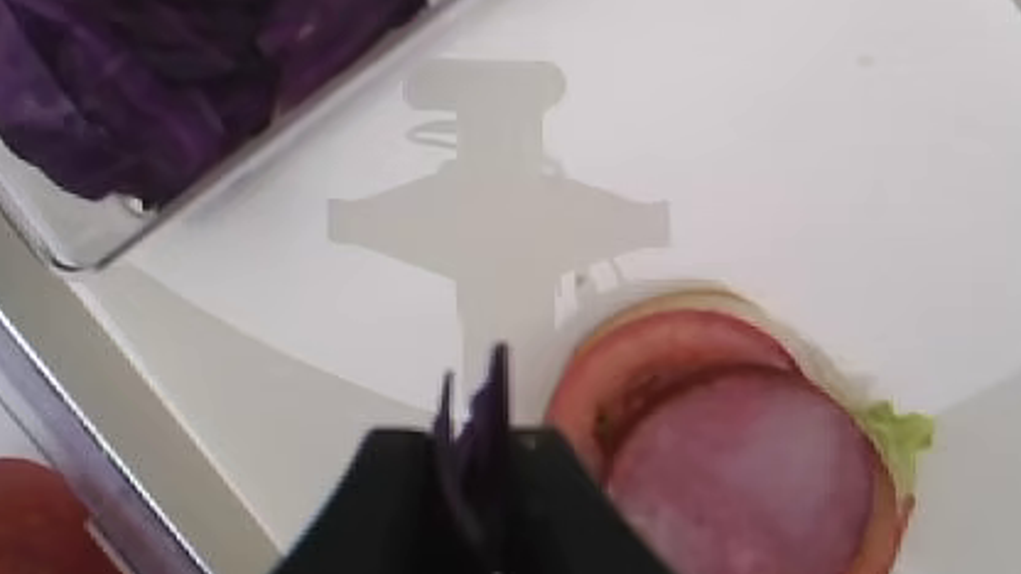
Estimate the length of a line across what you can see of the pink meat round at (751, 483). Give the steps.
Physical size ~ 5.7 cm
Endpoints: (668, 400), (840, 572)
Size in pixels = sqrt((840 - 668)**2 + (572 - 400)**2) = 243 px
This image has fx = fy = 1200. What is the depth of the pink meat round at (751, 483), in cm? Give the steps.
Depth = focal length * physical size / size in pixels = 1200 * 5.7 / 243 = 28.1 cm
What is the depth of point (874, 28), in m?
0.296
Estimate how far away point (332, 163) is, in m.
0.305
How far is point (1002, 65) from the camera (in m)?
0.297
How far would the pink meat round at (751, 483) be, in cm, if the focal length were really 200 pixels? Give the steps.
Depth = focal length * physical size / size in pixels = 200 * 5.7 / 243 = 4.7 cm
